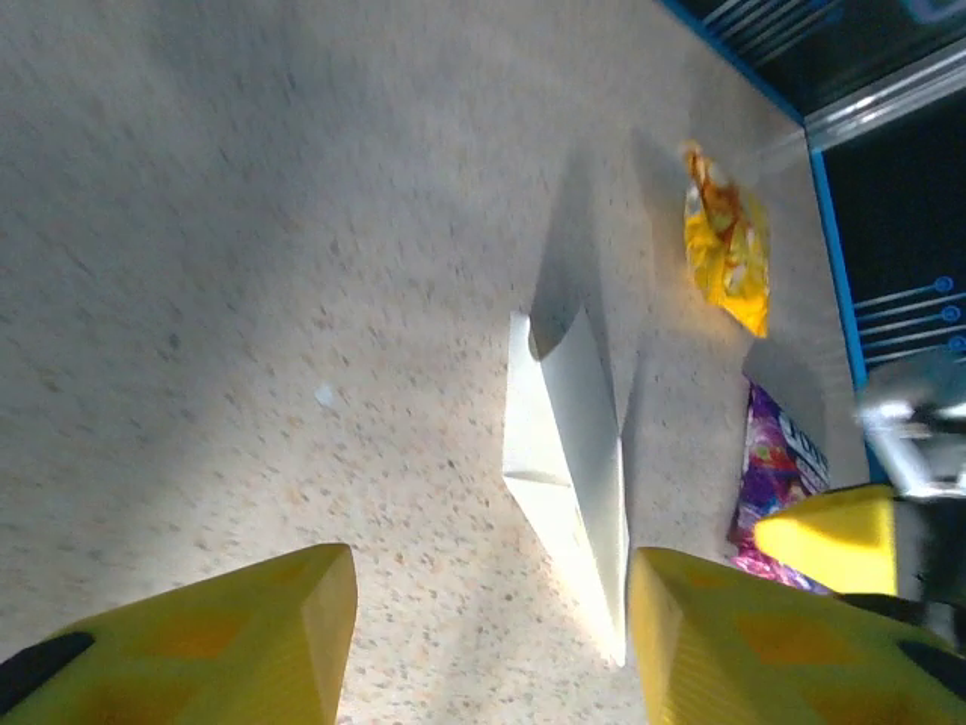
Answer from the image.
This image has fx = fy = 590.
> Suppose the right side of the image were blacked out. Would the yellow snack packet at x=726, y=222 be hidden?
yes
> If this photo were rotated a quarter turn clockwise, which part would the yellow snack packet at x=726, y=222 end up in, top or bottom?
bottom
